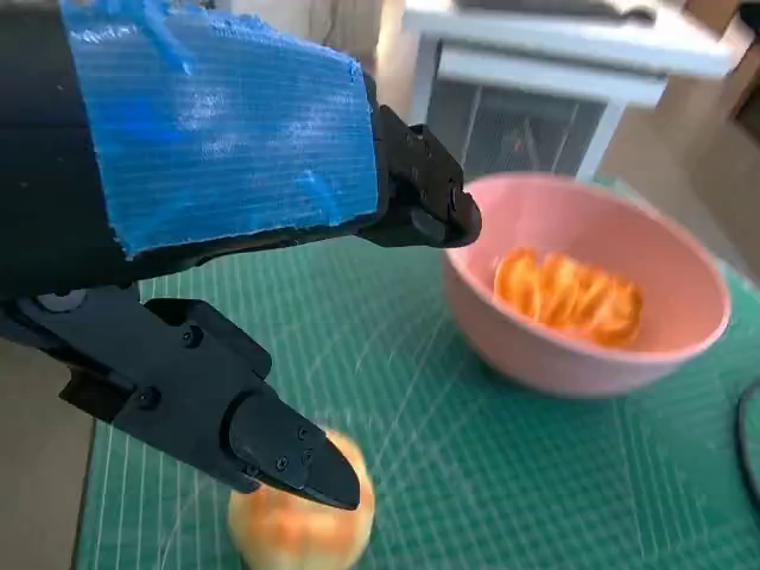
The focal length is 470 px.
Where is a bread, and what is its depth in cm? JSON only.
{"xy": [569, 298], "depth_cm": 34.5}
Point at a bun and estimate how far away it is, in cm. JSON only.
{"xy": [303, 517], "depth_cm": 19.8}
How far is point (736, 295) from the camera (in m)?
0.456
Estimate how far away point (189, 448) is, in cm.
8.2
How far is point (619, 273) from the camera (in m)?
0.385
